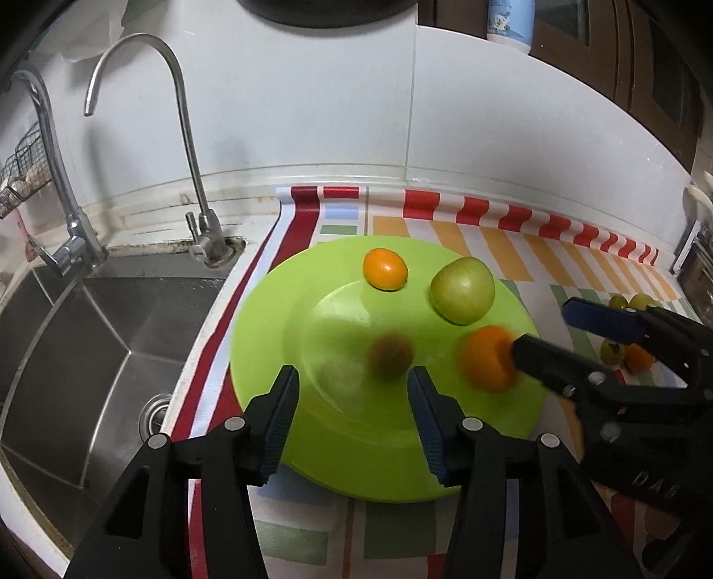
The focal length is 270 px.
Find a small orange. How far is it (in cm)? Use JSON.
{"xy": [384, 268], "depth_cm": 20.9}
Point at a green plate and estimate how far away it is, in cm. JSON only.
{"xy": [313, 316], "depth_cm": 20.1}
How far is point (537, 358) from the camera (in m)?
0.099
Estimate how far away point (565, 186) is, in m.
0.281
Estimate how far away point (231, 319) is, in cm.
20.8
